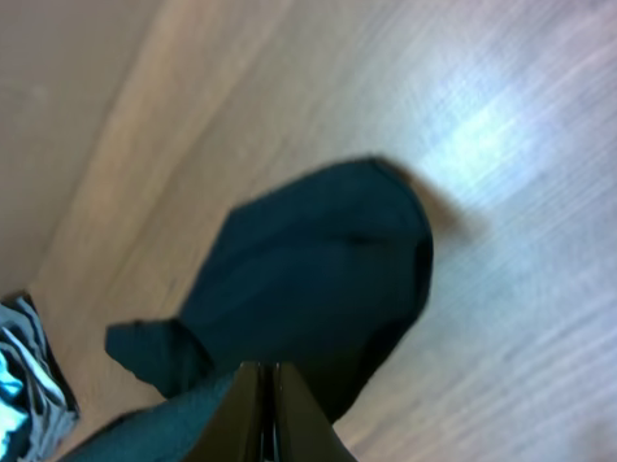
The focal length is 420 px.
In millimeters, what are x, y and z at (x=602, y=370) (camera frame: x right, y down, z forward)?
(216, 103, 332)

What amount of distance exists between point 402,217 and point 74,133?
0.482m

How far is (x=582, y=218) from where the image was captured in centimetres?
32.5

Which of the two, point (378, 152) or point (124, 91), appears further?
point (124, 91)

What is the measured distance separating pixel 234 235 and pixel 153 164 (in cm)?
17.5

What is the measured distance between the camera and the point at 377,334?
15.75 inches

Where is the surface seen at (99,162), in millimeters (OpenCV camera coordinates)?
(-323, -105, 621)

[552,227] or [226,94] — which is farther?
[226,94]

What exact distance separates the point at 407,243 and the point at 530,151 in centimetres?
11.9

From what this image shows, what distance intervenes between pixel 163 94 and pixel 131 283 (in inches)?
11.27

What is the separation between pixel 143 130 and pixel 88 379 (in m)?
0.475

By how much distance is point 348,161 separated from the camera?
1.353ft

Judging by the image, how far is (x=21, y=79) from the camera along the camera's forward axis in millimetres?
462

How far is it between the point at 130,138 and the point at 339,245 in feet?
1.180

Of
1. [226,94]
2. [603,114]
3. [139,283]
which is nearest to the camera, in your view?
[603,114]

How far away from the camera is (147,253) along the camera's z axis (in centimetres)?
59.1

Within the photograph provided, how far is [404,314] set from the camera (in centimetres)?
39.2

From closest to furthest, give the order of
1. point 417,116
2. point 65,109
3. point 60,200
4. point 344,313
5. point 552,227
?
point 552,227 → point 417,116 → point 344,313 → point 65,109 → point 60,200

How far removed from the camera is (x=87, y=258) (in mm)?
675

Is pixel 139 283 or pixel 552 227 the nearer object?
pixel 552 227

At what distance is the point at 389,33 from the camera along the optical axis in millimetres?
377

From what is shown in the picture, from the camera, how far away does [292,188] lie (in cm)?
44.5

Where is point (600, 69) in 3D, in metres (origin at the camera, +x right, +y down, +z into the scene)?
(0.200, -0.111, 0.308)
